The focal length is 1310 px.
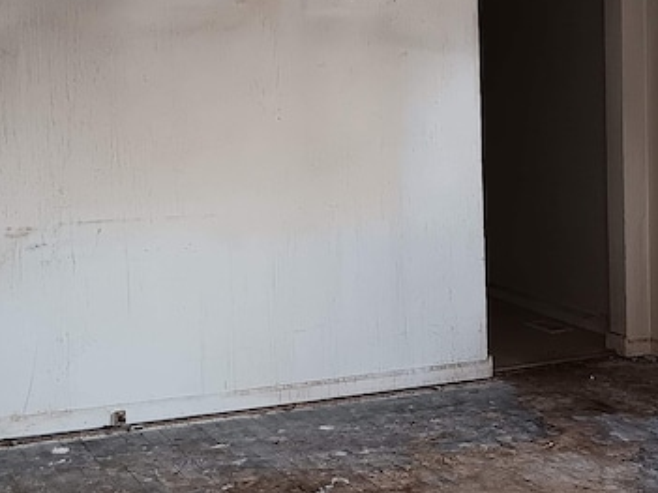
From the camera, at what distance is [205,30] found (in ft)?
20.1

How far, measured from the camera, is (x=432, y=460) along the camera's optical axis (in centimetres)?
546

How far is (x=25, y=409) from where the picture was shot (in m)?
6.02

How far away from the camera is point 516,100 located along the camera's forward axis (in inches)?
333

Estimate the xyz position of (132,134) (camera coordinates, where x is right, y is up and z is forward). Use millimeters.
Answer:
(-901, 517, 6062)

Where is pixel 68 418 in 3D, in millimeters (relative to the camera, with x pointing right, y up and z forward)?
(-1177, -778, 6085)

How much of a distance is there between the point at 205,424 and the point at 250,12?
1935mm

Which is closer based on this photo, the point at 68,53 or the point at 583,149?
the point at 68,53

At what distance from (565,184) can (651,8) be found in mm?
1458

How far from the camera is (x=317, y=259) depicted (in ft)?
21.1

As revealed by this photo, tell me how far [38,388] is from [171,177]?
1.12 m

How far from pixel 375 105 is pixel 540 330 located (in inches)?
81.1

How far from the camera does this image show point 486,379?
6743 mm

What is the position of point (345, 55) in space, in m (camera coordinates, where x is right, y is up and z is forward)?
(0.08, 0.93, 6.36)

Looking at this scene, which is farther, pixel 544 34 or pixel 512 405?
pixel 544 34

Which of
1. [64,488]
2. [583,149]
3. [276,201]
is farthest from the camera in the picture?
[583,149]

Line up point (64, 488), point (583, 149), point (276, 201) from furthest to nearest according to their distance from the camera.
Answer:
point (583, 149)
point (276, 201)
point (64, 488)

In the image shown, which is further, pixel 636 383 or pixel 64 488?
pixel 636 383

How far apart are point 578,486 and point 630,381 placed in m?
1.66

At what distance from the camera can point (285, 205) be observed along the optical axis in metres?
6.34

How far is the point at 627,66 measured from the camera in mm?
6893

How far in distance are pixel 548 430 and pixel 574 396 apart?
0.58m

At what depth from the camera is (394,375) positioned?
21.7 feet
